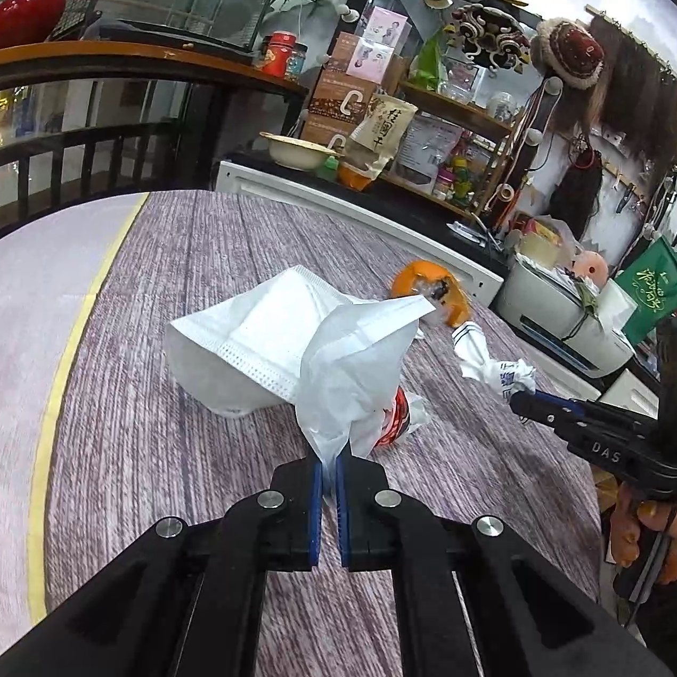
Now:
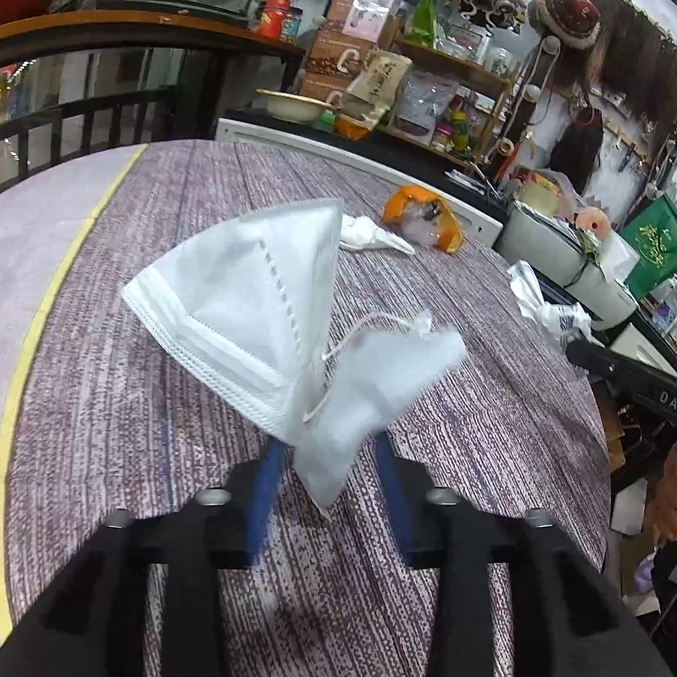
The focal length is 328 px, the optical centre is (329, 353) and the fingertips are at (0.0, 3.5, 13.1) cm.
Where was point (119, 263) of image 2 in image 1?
[126, 359]
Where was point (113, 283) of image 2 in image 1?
[123, 387]
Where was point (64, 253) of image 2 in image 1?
[67, 340]
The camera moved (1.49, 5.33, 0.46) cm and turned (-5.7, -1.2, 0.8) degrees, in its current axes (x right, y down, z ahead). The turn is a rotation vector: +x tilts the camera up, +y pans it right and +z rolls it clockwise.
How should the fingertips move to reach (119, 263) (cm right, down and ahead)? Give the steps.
Match in image 1: (126, 359)
Lens distortion: too large to triangulate
Estimated depth ≈ 20.0 cm
Right of the camera ≈ -15.6 cm
Down from the camera ≈ -6.6 cm
Offset = (right, down, depth) − fingertips = (-15.6, -6.6, 20.0) − (0.0, 3.5, 13.1) = (-15.6, -10.1, 6.9) cm
Would closing now pinch that exact spot? no
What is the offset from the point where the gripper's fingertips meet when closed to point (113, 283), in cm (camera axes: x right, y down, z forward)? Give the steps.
Match in image 1: (123, 387)
Lens distortion: too large to triangulate
Estimated depth ≈ 18.5 cm
Right of the camera ≈ -14.7 cm
Down from the camera ≈ -4.7 cm
Offset = (right, down, depth) − fingertips = (-14.7, -4.7, 18.5) − (0.0, 3.5, 13.1) = (-14.7, -8.2, 5.4) cm
Would closing now pinch that exact spot? no
